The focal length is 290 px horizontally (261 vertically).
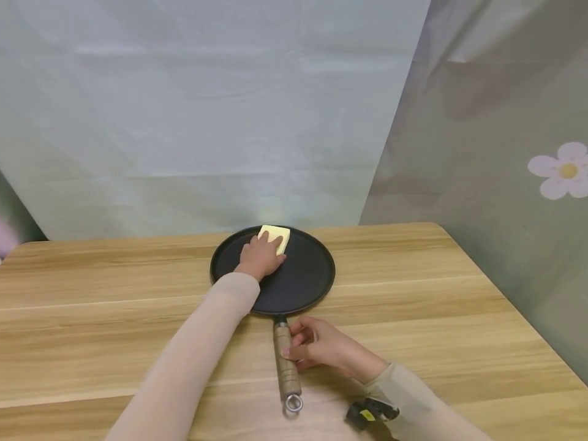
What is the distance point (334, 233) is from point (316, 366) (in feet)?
1.106

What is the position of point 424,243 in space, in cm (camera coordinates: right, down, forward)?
(30.0, 6.0, 69.7)

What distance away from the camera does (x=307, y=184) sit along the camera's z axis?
63.4cm

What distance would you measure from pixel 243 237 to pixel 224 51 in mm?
383

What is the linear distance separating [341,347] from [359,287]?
0.675 feet

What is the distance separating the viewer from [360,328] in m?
0.511

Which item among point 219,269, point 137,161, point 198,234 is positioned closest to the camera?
point 137,161

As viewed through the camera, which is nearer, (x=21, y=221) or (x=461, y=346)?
(x=461, y=346)

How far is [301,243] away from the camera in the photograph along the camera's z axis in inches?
25.75

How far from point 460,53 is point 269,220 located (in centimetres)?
47.7

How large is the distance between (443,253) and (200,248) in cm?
54.2

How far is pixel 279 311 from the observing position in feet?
1.683

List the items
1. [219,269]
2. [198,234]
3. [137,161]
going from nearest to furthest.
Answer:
[137,161], [219,269], [198,234]

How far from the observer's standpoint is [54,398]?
0.355 meters

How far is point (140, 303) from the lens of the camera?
1.644ft

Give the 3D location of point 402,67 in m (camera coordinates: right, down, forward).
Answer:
(0.173, -0.270, 0.481)

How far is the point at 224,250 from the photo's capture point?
0.604 metres

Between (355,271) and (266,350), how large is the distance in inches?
9.87

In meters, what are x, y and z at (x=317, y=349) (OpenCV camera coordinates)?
(0.031, 0.191, 0.389)

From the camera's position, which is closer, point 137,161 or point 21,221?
point 137,161

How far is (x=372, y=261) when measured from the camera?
0.638 m

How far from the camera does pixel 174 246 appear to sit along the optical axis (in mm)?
601
